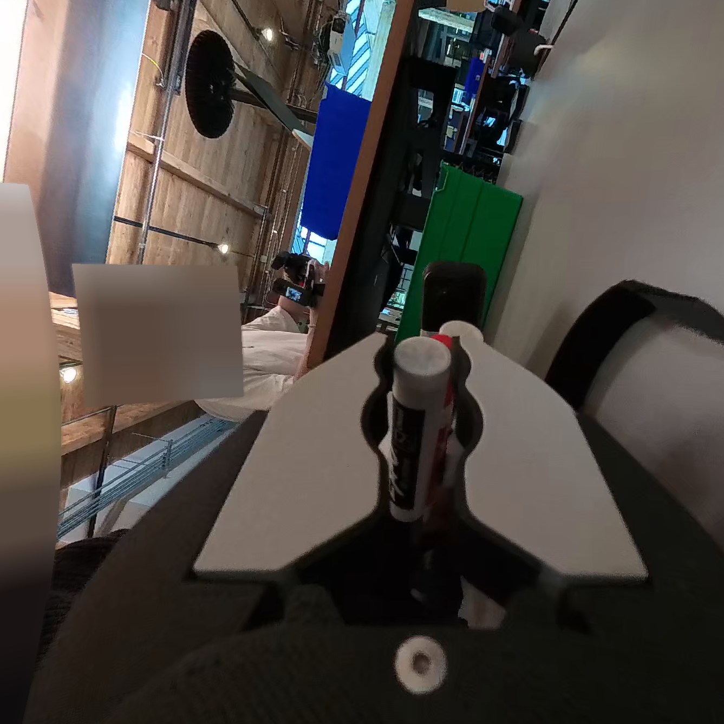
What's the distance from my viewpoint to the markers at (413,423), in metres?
Around 0.143 metres.

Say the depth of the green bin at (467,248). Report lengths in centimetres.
Depth: 50.2 centimetres.

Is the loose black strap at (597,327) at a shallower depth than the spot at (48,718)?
No.

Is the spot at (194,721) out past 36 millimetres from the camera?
Yes.

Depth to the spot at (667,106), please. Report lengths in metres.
Around 0.186 metres.

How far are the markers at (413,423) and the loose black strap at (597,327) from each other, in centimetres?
It's about 9.5 centimetres.

